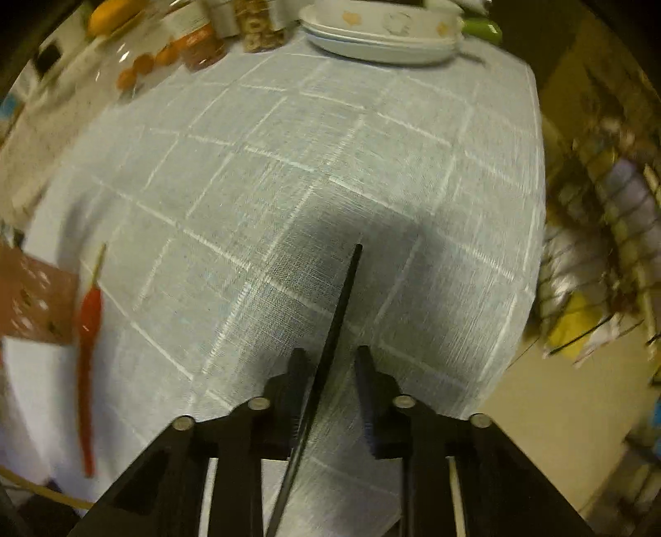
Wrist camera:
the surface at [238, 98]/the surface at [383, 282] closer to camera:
surface at [383, 282]
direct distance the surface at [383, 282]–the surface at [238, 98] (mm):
204
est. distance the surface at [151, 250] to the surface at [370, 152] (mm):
164
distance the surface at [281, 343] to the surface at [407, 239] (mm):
88
